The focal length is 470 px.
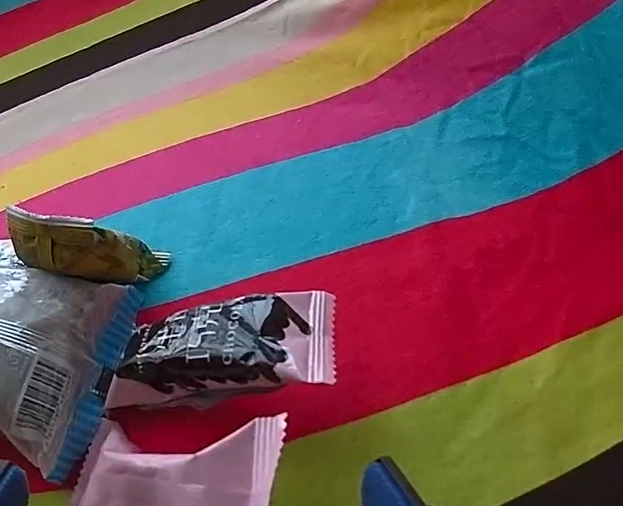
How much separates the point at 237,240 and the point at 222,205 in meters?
0.024

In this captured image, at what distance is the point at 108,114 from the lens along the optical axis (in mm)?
290

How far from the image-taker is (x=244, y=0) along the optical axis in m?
0.335

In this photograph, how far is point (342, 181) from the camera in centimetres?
21.8

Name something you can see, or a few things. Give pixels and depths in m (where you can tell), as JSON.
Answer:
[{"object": "chocolate packet", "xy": [221, 347], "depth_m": 0.130}, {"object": "barcoded packet", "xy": [26, 358], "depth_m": 0.133}, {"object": "flat packet", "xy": [183, 496]}, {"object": "cloth", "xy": [427, 68], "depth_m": 0.249}]

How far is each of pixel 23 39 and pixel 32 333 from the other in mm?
364

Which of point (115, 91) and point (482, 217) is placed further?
point (115, 91)

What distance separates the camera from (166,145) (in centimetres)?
25.4

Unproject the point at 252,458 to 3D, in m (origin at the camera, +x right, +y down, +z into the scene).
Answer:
(-0.013, 0.048, 0.102)

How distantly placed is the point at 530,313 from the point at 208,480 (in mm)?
130

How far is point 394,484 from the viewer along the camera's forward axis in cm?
9.7

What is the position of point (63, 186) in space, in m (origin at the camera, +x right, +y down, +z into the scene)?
(-0.140, -0.044, 0.245)

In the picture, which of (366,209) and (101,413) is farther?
(366,209)

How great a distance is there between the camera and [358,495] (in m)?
0.129

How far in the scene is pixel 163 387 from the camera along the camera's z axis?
14.2 cm

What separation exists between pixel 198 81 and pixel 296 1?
0.314ft

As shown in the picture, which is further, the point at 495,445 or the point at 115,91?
the point at 115,91

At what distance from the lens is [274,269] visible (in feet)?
0.617
